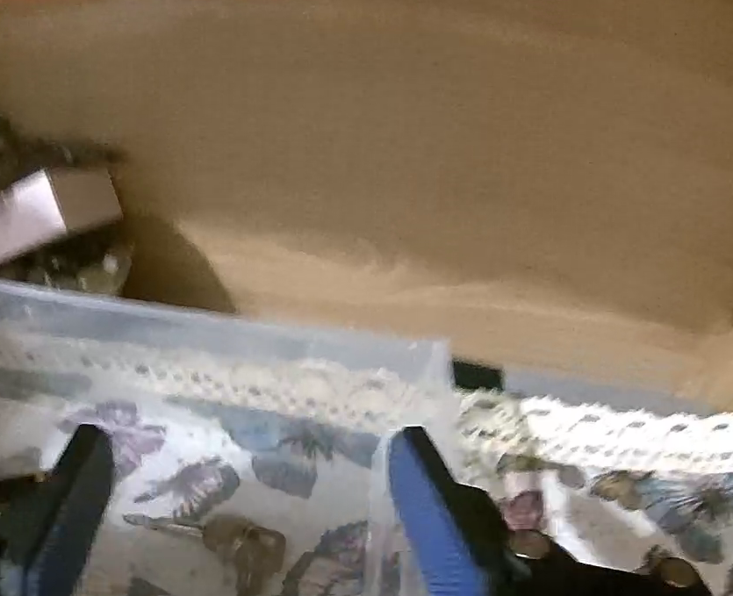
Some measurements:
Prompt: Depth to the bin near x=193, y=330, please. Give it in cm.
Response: 23.7 centimeters

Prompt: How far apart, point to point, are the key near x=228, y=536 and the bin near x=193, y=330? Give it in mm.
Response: 96 millimeters

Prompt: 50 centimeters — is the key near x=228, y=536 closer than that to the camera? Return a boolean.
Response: True

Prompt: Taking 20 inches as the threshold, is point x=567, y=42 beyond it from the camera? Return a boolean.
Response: False

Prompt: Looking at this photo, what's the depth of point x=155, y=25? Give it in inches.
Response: 10.2 inches

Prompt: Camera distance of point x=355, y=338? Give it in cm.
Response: 23.4 centimeters

